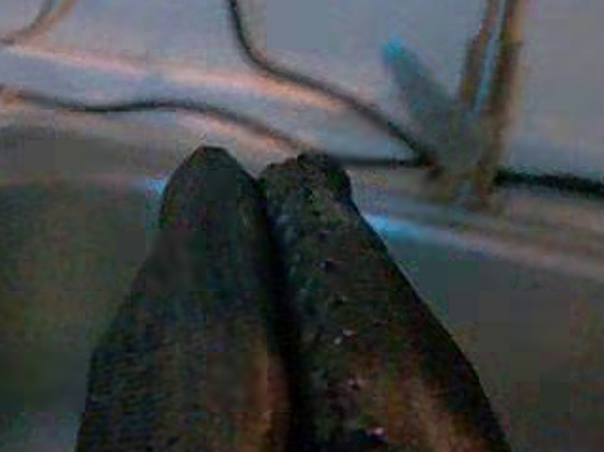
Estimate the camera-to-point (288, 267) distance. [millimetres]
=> 75 mm
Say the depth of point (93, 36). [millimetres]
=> 491 mm
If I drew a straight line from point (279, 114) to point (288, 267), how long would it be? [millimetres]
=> 402 mm
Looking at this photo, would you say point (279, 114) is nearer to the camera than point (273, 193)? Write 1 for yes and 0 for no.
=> 0
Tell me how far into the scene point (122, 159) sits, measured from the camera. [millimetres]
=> 412 mm
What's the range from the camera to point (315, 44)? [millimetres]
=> 461 mm
